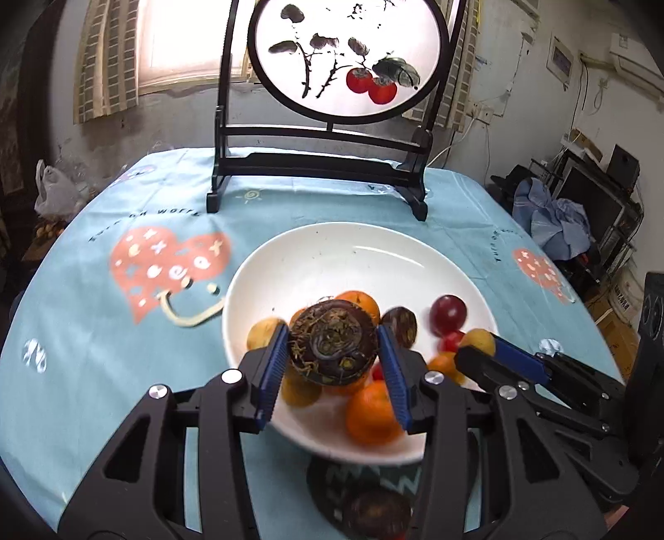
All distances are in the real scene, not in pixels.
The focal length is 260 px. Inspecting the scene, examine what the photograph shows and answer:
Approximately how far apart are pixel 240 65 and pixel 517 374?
111.1 cm

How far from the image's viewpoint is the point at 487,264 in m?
0.340

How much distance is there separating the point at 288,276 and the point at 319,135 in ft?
0.797

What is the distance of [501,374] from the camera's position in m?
0.105

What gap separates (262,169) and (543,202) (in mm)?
1199

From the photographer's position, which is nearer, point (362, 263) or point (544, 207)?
point (362, 263)

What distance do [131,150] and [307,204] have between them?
1015 mm

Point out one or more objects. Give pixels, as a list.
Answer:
- dark brown water chestnut (334, 344)
- blue tablecloth (83, 299)

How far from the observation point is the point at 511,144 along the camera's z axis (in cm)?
101.4

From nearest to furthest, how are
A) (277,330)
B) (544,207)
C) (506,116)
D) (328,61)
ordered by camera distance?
1. (277,330)
2. (328,61)
3. (544,207)
4. (506,116)

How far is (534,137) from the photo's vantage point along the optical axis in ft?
3.131

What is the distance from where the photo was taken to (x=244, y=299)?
0.210m

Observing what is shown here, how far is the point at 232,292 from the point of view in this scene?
20.0 centimetres

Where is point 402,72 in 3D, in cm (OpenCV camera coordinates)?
(10.6, -28.8, 29.4)

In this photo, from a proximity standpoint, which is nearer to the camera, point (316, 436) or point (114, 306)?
point (316, 436)

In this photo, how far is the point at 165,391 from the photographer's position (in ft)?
0.204

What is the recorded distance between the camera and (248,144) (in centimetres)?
91.4

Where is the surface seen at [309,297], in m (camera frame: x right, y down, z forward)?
(-0.022, 0.034, 0.249)
